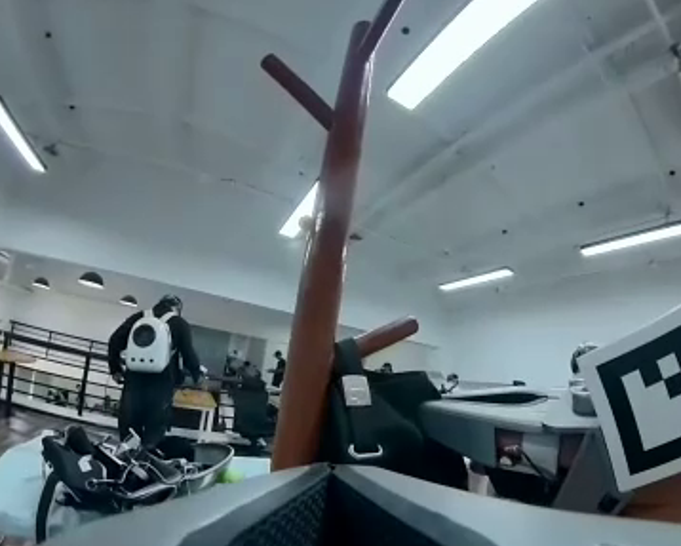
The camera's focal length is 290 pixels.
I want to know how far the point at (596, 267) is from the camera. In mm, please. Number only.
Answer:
3815
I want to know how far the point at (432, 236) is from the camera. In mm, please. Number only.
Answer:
4317
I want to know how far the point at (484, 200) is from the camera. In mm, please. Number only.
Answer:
3398
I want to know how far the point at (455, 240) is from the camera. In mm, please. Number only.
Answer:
4258
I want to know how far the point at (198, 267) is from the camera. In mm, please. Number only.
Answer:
4384
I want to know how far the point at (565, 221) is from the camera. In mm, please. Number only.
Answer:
3260
